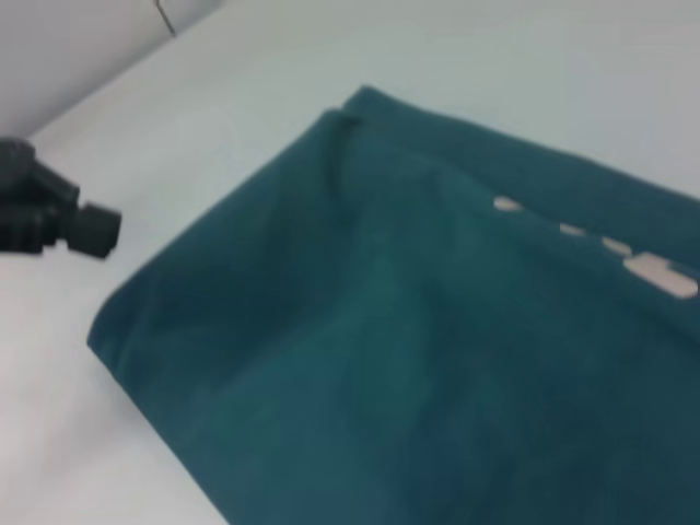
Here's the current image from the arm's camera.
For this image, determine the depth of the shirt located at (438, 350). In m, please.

Approximately 0.308 m

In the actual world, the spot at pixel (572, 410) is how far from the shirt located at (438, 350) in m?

Approximately 0.066 m

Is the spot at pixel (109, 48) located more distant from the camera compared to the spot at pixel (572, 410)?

Yep

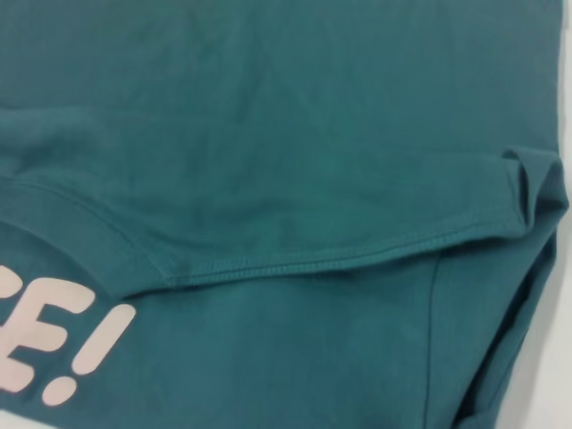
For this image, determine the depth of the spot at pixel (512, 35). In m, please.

Approximately 0.323 m

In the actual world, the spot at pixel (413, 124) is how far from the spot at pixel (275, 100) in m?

Approximately 0.079 m

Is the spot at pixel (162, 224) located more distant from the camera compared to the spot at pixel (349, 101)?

Nope

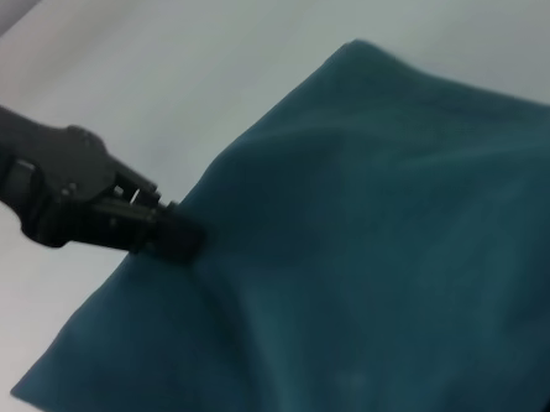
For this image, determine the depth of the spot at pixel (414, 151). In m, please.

Approximately 0.362 m

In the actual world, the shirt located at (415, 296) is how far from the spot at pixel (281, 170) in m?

Approximately 0.110 m

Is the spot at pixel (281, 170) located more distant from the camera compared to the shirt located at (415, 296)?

Yep

